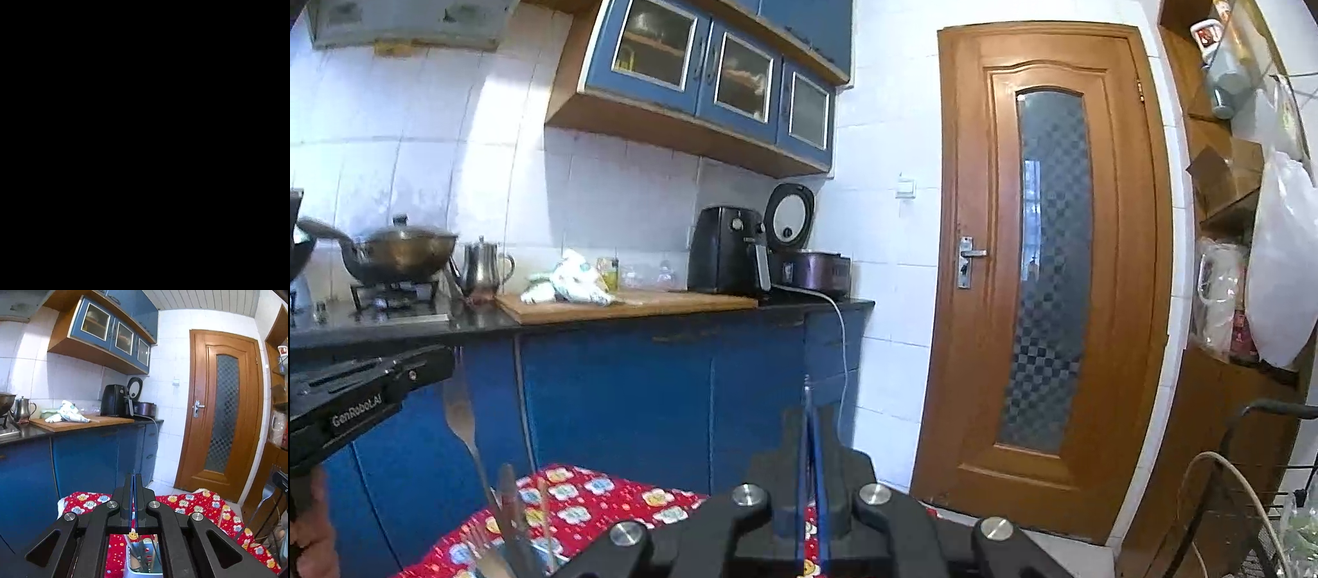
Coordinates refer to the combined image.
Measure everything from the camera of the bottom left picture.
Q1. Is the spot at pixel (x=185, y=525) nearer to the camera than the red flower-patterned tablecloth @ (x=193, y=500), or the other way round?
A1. the spot at pixel (x=185, y=525)

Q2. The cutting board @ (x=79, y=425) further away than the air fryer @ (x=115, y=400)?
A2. no

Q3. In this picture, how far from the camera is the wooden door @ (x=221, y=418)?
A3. 125.3 centimeters or so.

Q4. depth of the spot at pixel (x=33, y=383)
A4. The spot at pixel (x=33, y=383) sits about 68.0 centimeters away.

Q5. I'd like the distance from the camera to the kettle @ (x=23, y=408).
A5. 58.3 centimeters or so.

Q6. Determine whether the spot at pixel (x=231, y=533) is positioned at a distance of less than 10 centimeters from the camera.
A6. no

